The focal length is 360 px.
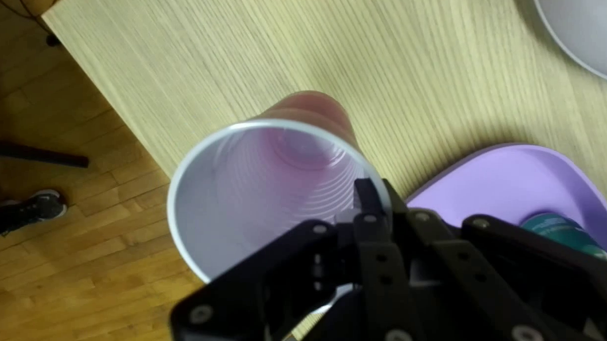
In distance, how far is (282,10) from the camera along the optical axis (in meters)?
0.285

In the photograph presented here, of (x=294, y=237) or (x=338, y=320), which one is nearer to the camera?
(x=338, y=320)

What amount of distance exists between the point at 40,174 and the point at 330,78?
52.97 inches

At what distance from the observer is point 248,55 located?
30.4 cm

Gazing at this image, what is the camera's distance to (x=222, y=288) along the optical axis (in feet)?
0.311

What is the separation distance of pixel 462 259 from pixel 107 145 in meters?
1.292

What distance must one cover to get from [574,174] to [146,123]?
1.232 feet

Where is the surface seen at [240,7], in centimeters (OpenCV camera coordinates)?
(-5.0, -13.0, 28.8)

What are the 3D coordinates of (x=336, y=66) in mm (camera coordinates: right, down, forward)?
(28, -87, 300)

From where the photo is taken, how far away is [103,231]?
133.9 cm

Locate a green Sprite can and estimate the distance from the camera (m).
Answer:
(561, 232), 0.310 m

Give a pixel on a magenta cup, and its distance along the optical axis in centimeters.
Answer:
[266, 187], 21.4 centimeters

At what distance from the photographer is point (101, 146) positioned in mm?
1193

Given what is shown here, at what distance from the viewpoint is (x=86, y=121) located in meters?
1.165

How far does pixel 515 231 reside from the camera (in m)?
0.119

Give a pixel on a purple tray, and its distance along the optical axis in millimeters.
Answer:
(503, 183), 321 millimeters

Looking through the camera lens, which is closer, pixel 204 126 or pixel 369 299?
pixel 369 299

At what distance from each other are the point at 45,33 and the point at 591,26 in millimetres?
1294

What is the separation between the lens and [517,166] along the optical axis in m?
0.311

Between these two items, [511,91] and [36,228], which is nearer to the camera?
[511,91]
